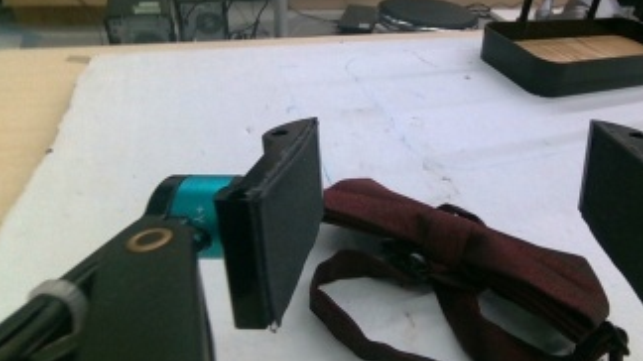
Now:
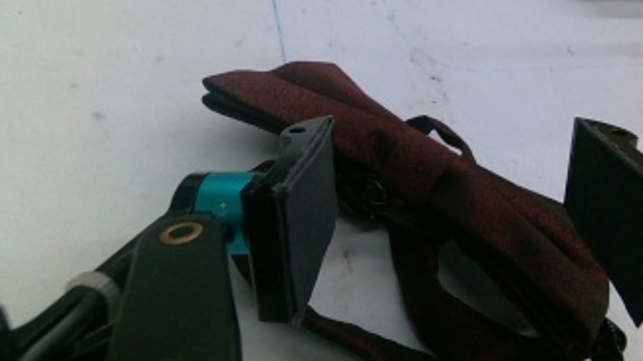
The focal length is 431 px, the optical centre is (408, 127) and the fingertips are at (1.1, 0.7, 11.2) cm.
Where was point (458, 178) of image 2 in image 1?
[480, 237]
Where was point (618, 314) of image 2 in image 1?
[640, 322]
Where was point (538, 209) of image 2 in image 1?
[542, 254]
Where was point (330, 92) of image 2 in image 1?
[376, 195]
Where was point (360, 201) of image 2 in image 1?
[410, 269]
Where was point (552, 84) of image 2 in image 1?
[537, 169]
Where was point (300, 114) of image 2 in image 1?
[362, 210]
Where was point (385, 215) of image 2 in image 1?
[432, 276]
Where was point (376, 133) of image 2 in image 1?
[416, 217]
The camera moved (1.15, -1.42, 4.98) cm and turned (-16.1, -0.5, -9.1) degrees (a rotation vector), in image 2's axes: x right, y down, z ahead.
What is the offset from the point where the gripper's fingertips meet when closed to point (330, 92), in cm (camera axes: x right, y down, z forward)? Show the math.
Same point in image 1: (376, 195)
Lens distortion: small
Without the rotation = (376, 195) rotated by (16.1, 0.5, 9.1) degrees = (379, 68)
Shift in x = 379 - 330 = 49 px
Pixels from centre = 379 - 408 = -29 px
Depth = (focal length * move right - pixels from centre * move ahead) / shift = (431 * 1.15 - (-29) * 4.98) / 49 = (495.65 - (-144.42)) / 49 = 640.07 / 49 = 13.1 cm
Right of the camera = (x - centre x) * depth / focal length = (330 - 408) * 13.1 / 431 = -2.4 cm
Down from the camera = (y - centre y) * depth / focal length = (92 - 127) * 13.1 / 431 = -1.1 cm
From the fingertips = (right, down, depth) - fingertips = (-2.4, -1.1, 13.1) - (1.1, 0.7, 11.2) = (-3.5, -1.8, 1.9) cm
Between the fingers? no
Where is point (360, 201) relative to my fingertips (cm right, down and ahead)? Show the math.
Same point in image 1: (410, 269)
Lens distortion: small
Without the rotation = (410, 269) rotated by (16.1, 0.5, 9.1) degrees = (402, 142)
Shift in y = 142 - 201 = -59 px
Pixels from centre = 142 - 127 = 15 px
Depth = (focal length * move down - pixels from centre * move ahead) / shift = (431 * (-1.42) - 15 * 4.98) / (-59) = (-612.02 - 74.7) / (-59) = -686.72 / (-59) = 11.6 cm
Right of the camera = (x - centre x) * depth / focal length = (360 - 408) * 11.6 / 431 = -1.3 cm
Down from the camera = (y - centre y) * depth / focal length = (201 - 127) * 11.6 / 431 = 2.0 cm
From the fingertips = (right, down, depth) - fingertips = (-1.3, 2.0, 11.6) - (1.1, 0.7, 11.2) = (-2.4, 1.3, 0.4) cm
Between the fingers? maybe
